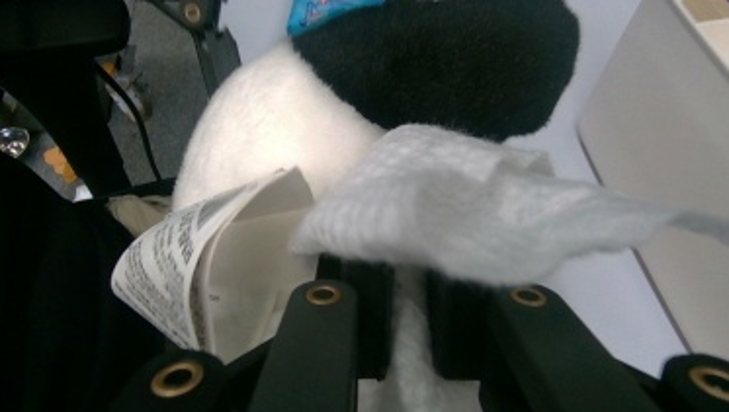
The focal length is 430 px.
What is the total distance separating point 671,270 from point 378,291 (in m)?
0.291

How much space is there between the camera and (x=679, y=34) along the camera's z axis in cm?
24.0

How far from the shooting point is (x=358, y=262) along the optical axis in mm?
80

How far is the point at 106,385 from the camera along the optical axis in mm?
340

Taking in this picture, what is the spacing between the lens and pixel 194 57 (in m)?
1.415

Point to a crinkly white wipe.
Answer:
(471, 209)

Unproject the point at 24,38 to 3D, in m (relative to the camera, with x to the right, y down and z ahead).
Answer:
(-0.336, -0.166, 0.406)

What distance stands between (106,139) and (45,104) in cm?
9.1

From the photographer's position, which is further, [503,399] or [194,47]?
[194,47]

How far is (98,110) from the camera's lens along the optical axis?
1.710ft

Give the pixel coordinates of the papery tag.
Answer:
(172, 254)

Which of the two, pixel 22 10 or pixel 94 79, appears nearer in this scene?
pixel 22 10

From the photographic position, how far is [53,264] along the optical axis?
0.349m

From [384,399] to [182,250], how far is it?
2.08 inches

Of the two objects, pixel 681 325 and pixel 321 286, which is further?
pixel 681 325

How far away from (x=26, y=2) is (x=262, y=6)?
239 millimetres

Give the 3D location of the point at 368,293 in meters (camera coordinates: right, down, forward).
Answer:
(0.001, 0.016, 0.079)

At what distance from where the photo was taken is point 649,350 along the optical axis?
0.948 feet

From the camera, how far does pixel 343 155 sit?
10.6 centimetres
